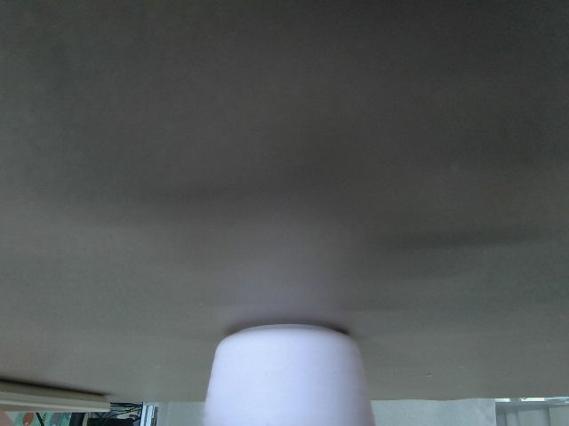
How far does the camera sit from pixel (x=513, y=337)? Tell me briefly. The depth of pixel (x=513, y=337) is 6.9 in.
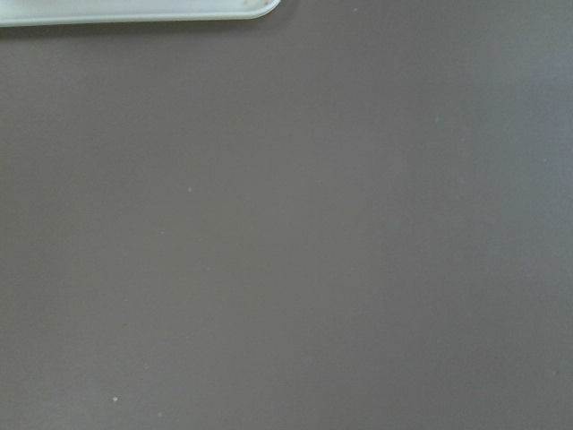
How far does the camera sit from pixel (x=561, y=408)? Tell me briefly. The depth of pixel (x=561, y=408) is 13.2 in.
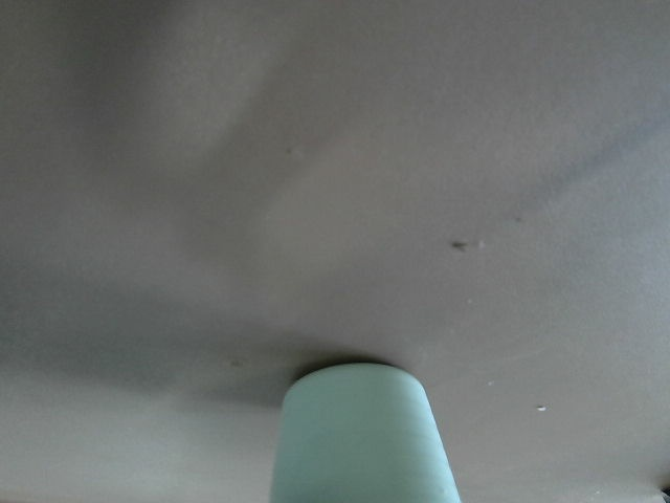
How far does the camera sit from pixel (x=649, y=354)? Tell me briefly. The depth of pixel (x=649, y=354) is 7.5 in.
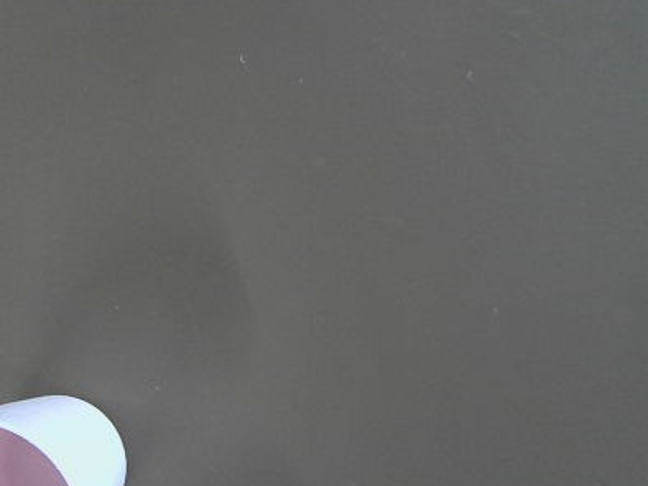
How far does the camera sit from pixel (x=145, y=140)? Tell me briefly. The depth of pixel (x=145, y=140) is 12.5 in.
